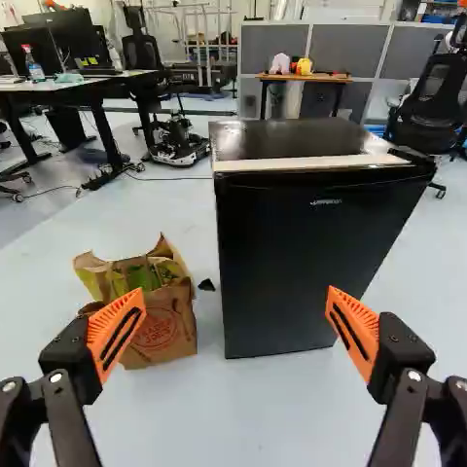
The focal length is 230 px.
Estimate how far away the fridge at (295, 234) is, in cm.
56.3
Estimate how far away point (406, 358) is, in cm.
10.7
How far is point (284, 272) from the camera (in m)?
0.626
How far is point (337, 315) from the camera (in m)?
0.162
